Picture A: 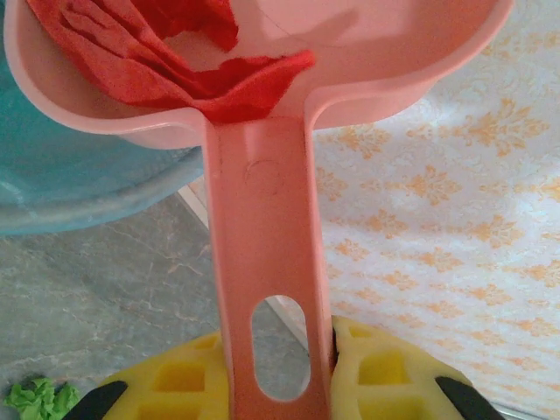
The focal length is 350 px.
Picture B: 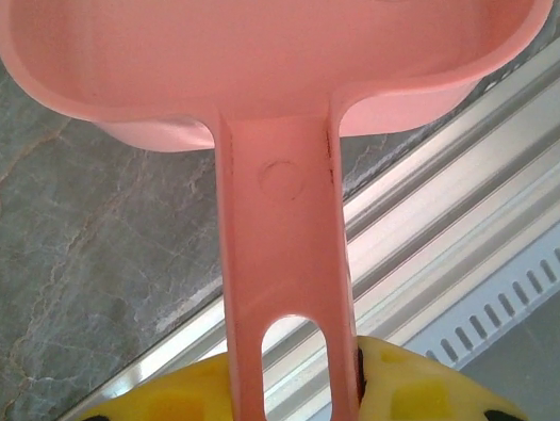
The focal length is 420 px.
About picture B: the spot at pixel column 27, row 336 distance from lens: 0.21 meters.
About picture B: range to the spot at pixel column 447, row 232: 0.23 meters.
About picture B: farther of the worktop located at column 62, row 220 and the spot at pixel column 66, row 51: The worktop located at column 62, row 220.
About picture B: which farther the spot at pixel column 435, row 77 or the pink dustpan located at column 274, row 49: The pink dustpan located at column 274, row 49.
